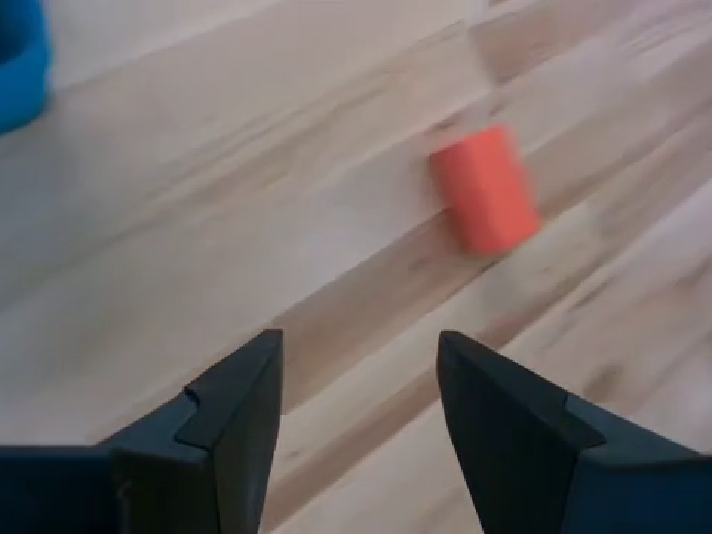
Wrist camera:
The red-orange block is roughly 4cm across.
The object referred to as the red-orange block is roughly 6cm long.
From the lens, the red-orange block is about 25cm away.
